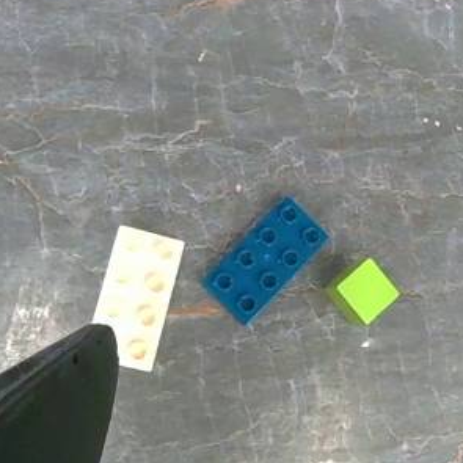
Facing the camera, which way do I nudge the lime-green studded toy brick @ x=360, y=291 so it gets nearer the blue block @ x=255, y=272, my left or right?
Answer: right
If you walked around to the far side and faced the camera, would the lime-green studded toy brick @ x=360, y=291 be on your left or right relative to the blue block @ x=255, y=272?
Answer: left
